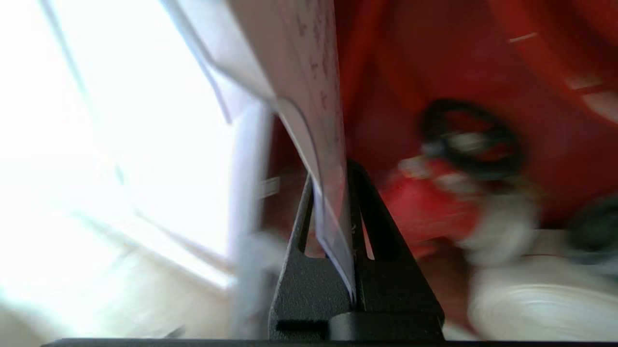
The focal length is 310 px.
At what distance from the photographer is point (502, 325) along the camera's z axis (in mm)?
436

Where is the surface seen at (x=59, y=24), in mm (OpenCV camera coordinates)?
(-594, -353, 736)

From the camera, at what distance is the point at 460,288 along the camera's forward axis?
0.499 meters

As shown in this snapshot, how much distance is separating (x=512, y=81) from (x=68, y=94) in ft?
3.554

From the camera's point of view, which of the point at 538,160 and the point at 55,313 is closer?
the point at 538,160

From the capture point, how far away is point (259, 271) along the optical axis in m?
0.601

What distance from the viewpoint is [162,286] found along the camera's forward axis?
133.5 centimetres

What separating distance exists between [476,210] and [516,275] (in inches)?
5.11

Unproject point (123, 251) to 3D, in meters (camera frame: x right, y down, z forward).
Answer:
(-0.843, 0.343, 1.405)

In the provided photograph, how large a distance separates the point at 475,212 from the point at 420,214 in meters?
0.060

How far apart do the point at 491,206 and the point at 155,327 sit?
1.324m

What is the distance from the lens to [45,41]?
786 mm

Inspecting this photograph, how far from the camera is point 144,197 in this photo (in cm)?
122.3

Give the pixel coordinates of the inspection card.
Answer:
(309,72)

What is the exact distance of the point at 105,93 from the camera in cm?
87.0

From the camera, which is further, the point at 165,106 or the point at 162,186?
the point at 162,186

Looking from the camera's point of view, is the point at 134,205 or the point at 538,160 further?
the point at 134,205

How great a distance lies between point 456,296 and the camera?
48.9 cm
